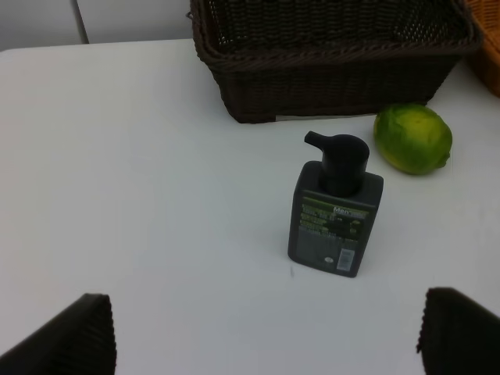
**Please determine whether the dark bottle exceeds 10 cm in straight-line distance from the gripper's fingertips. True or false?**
True.

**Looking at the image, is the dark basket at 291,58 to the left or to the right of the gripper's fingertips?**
Right.

